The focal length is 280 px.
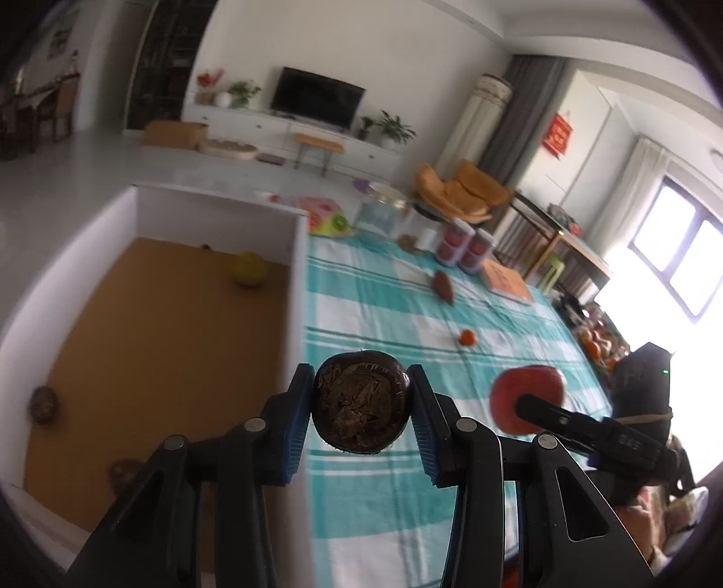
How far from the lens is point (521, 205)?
2239 millimetres

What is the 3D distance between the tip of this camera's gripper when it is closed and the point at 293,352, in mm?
110

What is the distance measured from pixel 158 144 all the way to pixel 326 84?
5.633ft

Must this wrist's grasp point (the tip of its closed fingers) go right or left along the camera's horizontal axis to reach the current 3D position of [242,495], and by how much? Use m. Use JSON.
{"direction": "left", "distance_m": 0.027}

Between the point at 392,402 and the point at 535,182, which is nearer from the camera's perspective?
the point at 392,402

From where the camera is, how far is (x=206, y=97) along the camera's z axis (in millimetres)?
1971

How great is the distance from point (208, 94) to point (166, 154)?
2.710 feet

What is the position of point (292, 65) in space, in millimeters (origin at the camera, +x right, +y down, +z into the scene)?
(-643, -2278, 1956)

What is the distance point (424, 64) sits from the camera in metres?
2.05

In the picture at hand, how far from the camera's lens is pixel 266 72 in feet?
6.43

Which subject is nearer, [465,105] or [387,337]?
[387,337]

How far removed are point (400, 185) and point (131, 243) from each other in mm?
2950

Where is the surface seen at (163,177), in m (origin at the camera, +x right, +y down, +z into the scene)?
(-1.407, -0.882, 1.514)

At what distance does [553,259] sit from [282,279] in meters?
2.46

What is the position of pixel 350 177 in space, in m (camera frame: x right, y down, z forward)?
(-0.074, -1.262, 2.689)

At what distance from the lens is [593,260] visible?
1942mm

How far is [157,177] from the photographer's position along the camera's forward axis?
1.49m

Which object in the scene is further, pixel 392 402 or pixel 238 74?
pixel 238 74

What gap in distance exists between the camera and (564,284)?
9.213ft

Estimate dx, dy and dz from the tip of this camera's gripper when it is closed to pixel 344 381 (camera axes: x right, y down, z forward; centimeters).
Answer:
(-0.5, -0.4, -2.9)

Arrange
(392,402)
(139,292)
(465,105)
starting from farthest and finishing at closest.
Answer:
(465,105)
(139,292)
(392,402)

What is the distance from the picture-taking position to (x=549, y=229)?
7.160 ft

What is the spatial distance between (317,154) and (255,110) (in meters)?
0.85

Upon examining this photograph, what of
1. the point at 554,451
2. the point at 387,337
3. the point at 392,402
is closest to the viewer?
the point at 554,451

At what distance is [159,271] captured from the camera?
13.16 inches

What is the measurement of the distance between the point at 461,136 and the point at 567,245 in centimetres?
180.6

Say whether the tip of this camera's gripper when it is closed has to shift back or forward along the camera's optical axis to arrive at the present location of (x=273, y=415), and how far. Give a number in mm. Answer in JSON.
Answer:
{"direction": "back", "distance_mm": 48}
